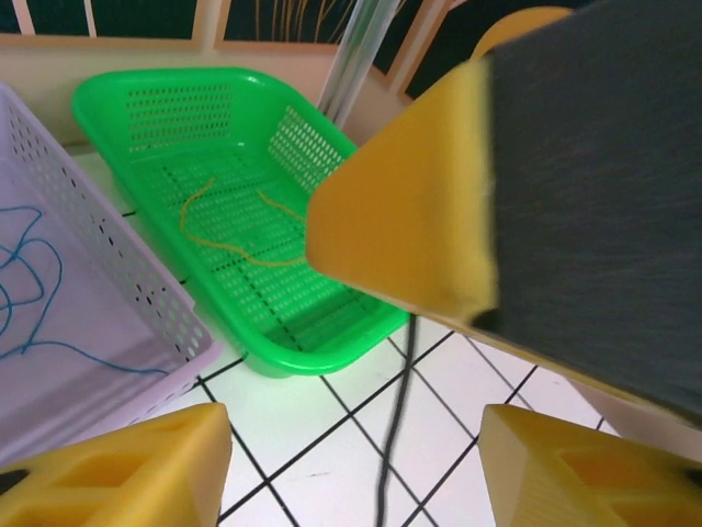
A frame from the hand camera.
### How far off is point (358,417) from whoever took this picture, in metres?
0.414 metres.

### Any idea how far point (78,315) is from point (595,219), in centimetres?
41.1 centimetres.

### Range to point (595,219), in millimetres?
47 millimetres.

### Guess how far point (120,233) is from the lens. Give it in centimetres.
34.9 centimetres.

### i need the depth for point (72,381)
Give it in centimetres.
33.3 centimetres.

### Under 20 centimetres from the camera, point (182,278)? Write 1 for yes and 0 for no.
0

